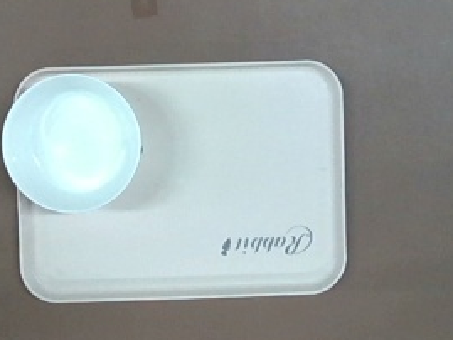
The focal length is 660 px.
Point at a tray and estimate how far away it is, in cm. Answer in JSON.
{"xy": [229, 211], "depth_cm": 61.5}
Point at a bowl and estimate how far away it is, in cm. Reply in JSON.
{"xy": [73, 135], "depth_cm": 59.5}
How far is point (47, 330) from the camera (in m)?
0.616
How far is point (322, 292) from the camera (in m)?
0.617
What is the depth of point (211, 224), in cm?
61.5
